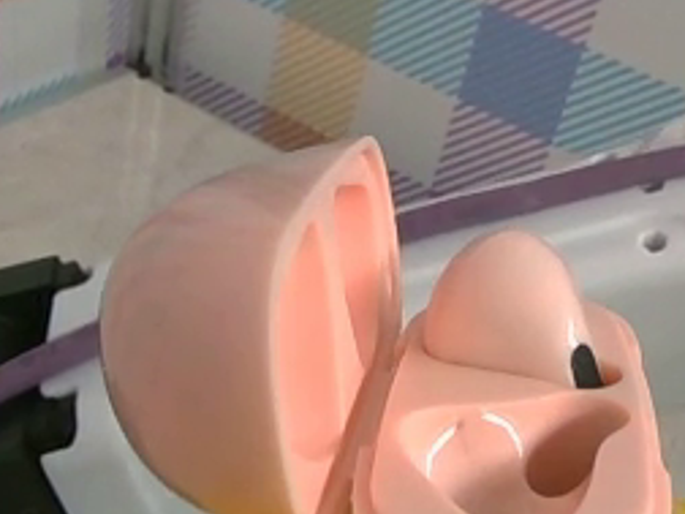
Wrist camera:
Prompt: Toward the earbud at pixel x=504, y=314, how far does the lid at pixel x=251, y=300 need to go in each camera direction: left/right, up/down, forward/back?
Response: Right by 1.6 cm, down by 0.3 cm and forward by 1.8 cm.

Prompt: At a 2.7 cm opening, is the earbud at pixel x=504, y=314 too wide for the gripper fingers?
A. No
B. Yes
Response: A.

